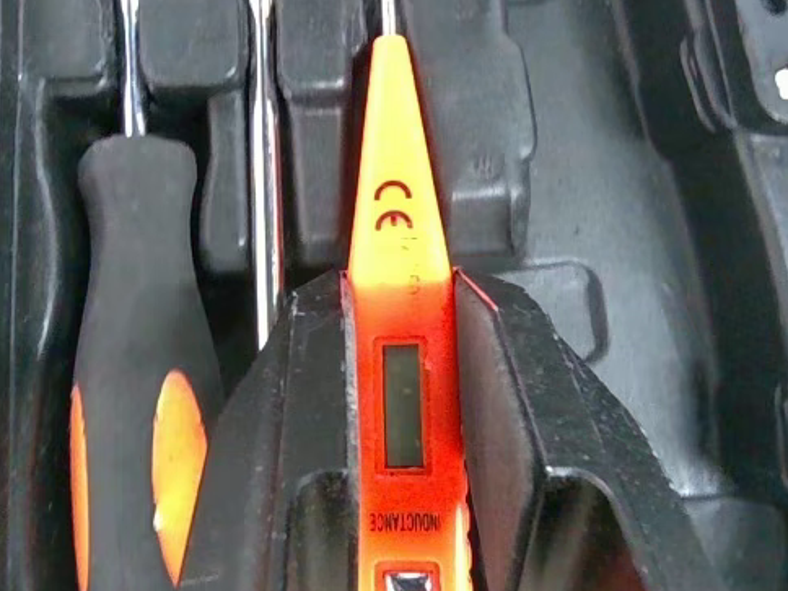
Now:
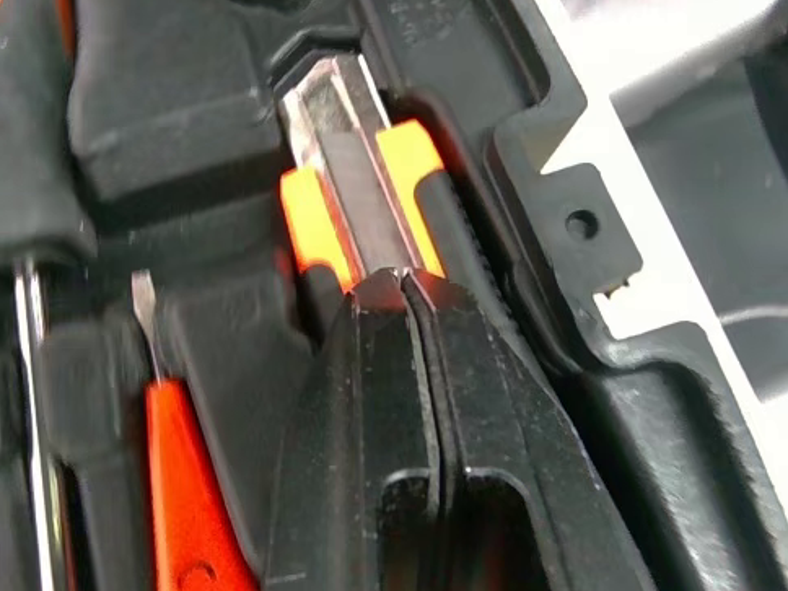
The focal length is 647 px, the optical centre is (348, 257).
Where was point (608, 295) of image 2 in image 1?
[772, 72]
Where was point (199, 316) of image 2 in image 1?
[425, 5]
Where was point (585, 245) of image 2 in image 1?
[773, 19]
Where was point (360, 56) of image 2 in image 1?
out of view
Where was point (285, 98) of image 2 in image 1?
out of view
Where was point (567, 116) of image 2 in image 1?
out of view
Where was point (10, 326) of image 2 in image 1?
out of view
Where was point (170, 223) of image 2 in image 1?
out of view
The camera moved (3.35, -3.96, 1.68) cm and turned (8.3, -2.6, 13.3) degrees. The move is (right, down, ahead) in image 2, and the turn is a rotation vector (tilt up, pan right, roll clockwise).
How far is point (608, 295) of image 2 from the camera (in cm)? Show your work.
Match in image 1: (772, 72)
Lens distortion: small
Corrected for the turn = (772, 72) rotated by (-8.3, 2.6, -13.3) degrees = (753, 72)
Shift in y = 72 - 295 = -223 px
Pixels from centre = 72 - 257 = -185 px
Depth = (focal length · move down - pixels from centre · move ahead) / shift = (647 · (-3.96) - (-185) · 1.68) / (-223) = (-2562.12 - (-310.8)) / (-223) = -2251.32 / (-223) = 10.1 cm
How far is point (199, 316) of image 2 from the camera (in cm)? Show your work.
Match in image 1: (425, 5)
Lens distortion: small
Corrected for the turn = (425, 5) rotated by (-8.3, 2.6, -13.3) degrees = (403, 93)
Shift in y = 93 - 316 = -223 px
Pixels from centre = 93 - 257 = -164 px
Depth = (focal length · move down - pixels from centre · move ahead) / shift = (647 · (-3.96) - (-164) · 1.68) / (-223) = (-2562.12 - (-275.52)) / (-223) = -2286.6 / (-223) = 10.3 cm
